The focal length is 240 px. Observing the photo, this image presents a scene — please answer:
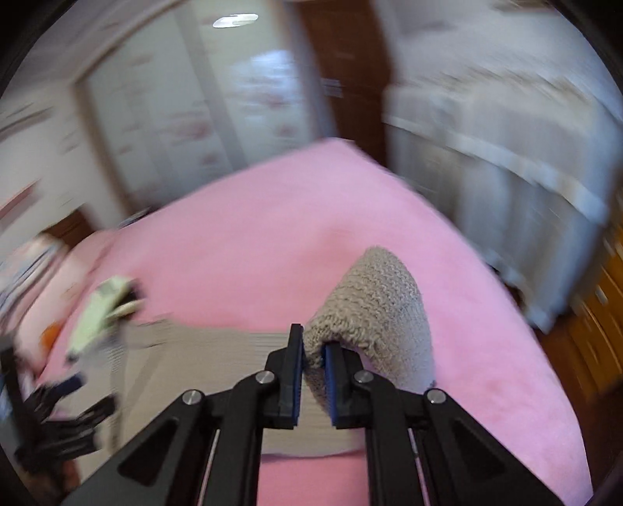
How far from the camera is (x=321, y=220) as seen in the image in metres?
0.548

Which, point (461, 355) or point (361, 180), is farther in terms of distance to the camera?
point (361, 180)

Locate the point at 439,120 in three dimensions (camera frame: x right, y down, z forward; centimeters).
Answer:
(61.0, -70.5, 85.8)

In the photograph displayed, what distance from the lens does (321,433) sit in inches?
8.11

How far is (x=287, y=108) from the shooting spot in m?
1.590

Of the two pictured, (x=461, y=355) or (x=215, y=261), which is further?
(x=215, y=261)

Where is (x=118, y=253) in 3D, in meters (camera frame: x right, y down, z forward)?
(-1.130, -0.081, 1.045)

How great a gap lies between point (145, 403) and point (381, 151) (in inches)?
112.88

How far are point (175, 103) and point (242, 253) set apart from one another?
1.896 m

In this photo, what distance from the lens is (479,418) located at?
16.2 cm

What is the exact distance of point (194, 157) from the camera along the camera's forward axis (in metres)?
1.760

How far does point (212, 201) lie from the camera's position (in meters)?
1.048

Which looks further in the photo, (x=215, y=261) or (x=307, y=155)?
(x=307, y=155)

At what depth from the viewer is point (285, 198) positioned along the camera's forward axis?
2.432 ft

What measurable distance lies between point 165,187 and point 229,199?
149.6 centimetres

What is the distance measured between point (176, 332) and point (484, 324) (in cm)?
50.6

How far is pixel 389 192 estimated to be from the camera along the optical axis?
0.548 m
